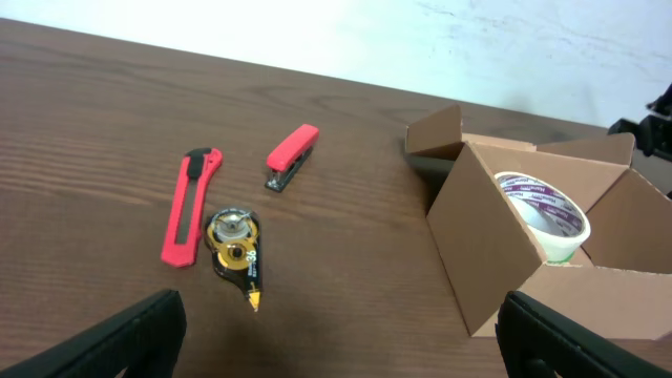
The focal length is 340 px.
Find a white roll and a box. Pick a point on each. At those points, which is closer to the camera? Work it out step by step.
White roll: at (553, 216), depth: about 31.4 cm
Box: at (607, 289), depth: about 23.8 cm
Comparison: 23.8 < 31.4
Closer to the camera: box
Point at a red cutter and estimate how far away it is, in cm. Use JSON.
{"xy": [202, 162], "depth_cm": 34.3}
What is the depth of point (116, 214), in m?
0.286
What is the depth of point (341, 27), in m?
0.550
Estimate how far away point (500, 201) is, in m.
0.251
